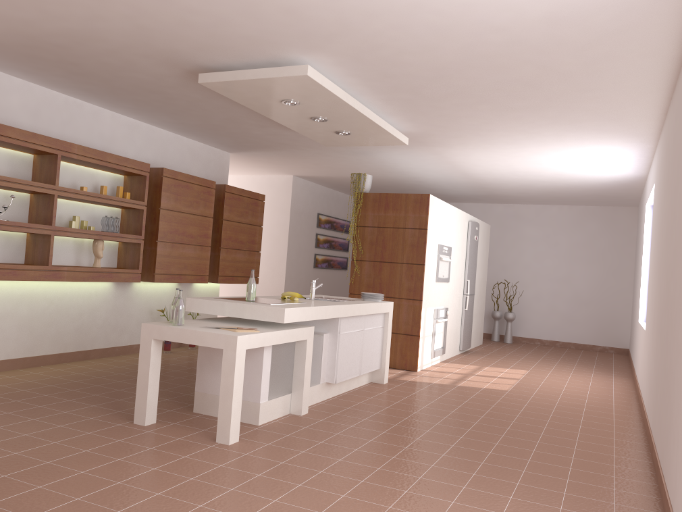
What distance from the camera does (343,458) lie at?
3439 mm

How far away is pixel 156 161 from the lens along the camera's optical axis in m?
6.67

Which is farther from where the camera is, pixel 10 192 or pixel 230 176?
pixel 230 176

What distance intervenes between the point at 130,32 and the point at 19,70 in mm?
1621

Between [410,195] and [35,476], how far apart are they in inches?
192

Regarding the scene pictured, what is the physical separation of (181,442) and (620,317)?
8.70m

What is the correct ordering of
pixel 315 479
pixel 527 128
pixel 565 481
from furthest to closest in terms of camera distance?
pixel 527 128 → pixel 565 481 → pixel 315 479

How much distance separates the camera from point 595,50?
357 centimetres

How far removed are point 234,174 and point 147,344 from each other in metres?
6.33

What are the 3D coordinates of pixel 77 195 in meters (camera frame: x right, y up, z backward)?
(-2.31, 0.53, -5.26)

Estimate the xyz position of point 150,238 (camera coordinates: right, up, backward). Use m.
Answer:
(-1.99, 0.18, -6.26)

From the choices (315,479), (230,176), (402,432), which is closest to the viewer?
(315,479)

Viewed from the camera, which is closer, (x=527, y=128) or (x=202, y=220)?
(x=527, y=128)

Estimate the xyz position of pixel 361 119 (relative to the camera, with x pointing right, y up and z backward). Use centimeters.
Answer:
(17, 115, -507)

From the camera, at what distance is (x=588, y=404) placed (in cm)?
554

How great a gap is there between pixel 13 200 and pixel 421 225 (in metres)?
4.04

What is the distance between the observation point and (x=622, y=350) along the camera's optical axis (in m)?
10.1

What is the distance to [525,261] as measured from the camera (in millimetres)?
10812

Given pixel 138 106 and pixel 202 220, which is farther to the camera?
pixel 202 220

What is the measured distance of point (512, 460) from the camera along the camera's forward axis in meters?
3.65

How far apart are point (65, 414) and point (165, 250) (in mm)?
2638

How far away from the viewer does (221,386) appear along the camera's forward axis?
11.7 feet

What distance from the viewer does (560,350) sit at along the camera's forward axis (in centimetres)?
999
